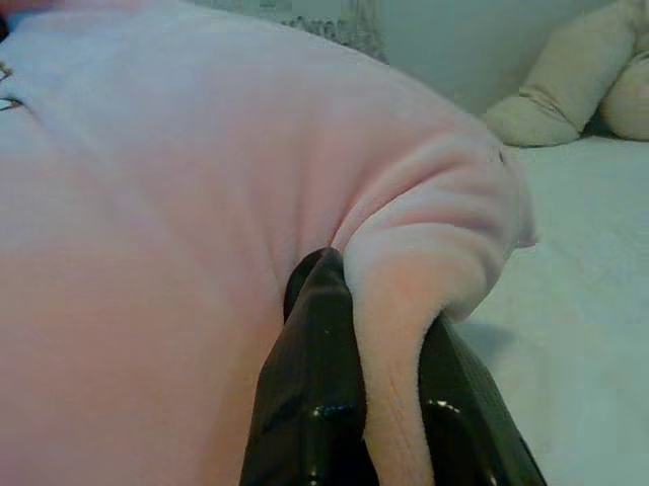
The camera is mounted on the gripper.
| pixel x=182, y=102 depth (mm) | 122 |
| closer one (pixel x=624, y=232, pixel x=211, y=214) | pixel x=211, y=214 |
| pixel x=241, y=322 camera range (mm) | 96 |
